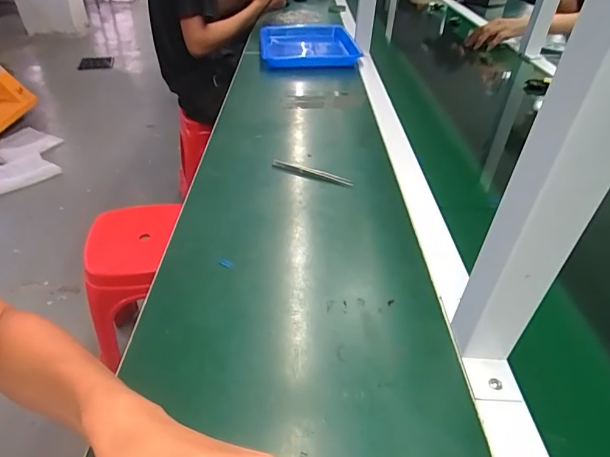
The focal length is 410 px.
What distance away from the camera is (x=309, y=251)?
480 millimetres

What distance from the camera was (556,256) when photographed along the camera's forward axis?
296 mm

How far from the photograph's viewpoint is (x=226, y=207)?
0.558m

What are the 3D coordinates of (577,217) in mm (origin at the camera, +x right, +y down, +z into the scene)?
(170, -5, 275)

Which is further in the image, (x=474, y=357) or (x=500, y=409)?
(x=474, y=357)

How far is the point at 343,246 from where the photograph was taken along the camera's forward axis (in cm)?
49.4

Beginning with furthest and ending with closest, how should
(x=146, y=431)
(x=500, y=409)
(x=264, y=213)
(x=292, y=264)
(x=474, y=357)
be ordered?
1. (x=264, y=213)
2. (x=292, y=264)
3. (x=474, y=357)
4. (x=500, y=409)
5. (x=146, y=431)

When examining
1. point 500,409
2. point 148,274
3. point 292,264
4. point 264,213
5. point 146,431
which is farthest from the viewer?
point 148,274

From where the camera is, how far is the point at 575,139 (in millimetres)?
247

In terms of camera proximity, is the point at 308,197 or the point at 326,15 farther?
the point at 326,15

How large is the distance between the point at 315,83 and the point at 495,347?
30.77 inches

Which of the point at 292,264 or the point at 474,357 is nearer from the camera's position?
the point at 474,357

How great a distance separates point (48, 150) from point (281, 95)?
1.733 metres

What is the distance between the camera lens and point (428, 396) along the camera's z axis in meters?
0.331

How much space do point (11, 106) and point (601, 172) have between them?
2718 millimetres

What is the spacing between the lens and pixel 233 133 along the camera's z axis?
0.728m

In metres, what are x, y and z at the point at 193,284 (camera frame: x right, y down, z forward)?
(-0.118, 0.059, 0.423)

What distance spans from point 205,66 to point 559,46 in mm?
1070

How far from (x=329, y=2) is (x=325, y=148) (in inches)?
42.10

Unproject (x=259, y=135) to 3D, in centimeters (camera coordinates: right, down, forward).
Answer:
(-7.9, -15.6, 72.3)

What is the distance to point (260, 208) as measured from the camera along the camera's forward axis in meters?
0.559

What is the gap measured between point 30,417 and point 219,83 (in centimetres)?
115.3

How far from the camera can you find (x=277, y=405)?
0.324 meters
